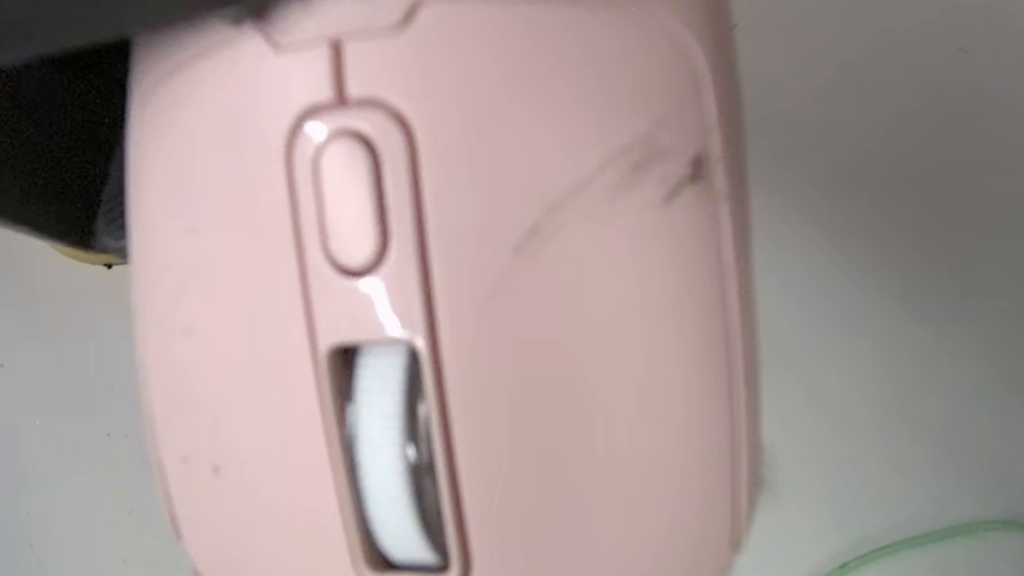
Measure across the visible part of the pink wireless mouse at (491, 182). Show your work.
Actual size ≈ 5.2 cm
Edges: (128, 199), (741, 171)
Size in pixels = √((741 - 128)² + (199 - 171)²) = 614 px
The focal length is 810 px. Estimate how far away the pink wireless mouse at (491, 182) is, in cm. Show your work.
Distance = focal length × actual size / size in pixels = 810 × 5.2 / 614 = 6.9 cm
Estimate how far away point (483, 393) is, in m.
0.064
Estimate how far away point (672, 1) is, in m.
0.063
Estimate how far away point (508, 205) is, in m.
0.061
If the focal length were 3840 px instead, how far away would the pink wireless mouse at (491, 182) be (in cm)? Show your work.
Distance = focal length × actual size / size in pixels = 3840 × 5.2 / 614 = 32.5 cm
